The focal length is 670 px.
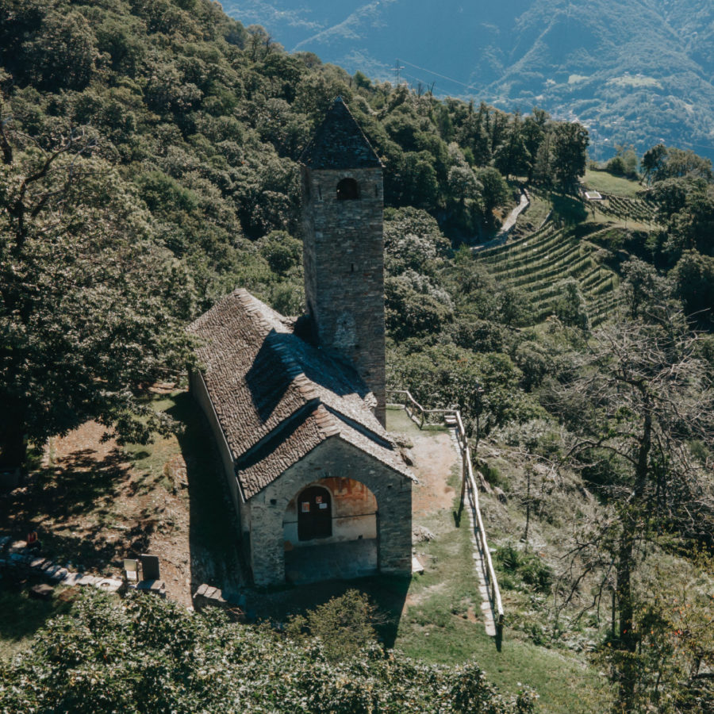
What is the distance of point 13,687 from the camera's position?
13.4 metres

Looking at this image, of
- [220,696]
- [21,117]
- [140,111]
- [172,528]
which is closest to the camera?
[220,696]

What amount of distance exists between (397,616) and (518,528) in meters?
9.64

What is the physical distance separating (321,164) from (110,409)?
1264 cm

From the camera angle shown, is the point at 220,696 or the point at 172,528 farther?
the point at 172,528

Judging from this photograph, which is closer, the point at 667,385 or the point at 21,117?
the point at 667,385

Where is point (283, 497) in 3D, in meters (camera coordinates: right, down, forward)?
(-2.41, 4.63, 22.19)

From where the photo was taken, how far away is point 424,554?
25.4 meters

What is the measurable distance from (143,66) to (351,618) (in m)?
72.5

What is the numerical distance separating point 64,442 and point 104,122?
137 ft

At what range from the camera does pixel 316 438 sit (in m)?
22.2

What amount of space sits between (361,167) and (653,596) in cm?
1900

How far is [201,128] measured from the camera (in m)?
74.5

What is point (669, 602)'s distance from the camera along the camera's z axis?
769 inches

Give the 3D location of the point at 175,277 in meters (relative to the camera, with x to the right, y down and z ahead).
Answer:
(-8.69, -3.82, 32.31)

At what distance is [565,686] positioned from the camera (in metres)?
19.7

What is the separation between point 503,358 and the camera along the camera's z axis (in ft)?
146

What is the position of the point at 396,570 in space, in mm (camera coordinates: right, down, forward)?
(1386, 7518, 23797)

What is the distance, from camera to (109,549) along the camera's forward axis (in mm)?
22938

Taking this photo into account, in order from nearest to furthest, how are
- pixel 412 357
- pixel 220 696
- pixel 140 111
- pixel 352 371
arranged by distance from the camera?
pixel 220 696, pixel 352 371, pixel 412 357, pixel 140 111

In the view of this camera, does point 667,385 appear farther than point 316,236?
No

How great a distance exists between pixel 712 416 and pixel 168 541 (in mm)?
18761

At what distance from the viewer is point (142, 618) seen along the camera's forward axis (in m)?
15.7
